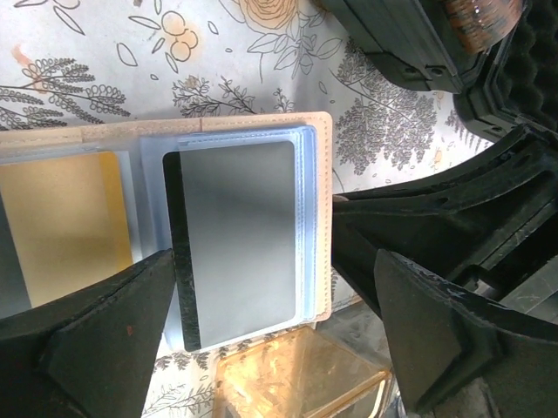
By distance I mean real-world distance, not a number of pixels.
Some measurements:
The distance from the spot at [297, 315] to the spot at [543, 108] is two hundred eleven millimetres.
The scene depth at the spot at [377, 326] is two hundred fifty-four millimetres.
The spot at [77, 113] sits one hundred thirty millimetres from the camera.
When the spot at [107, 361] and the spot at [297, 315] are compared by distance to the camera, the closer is the spot at [107, 361].
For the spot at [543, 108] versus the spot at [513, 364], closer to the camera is the spot at [513, 364].
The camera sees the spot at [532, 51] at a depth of two hundred thirty-eight millimetres.
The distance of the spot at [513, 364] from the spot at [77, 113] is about one hundred forty-two millimetres.
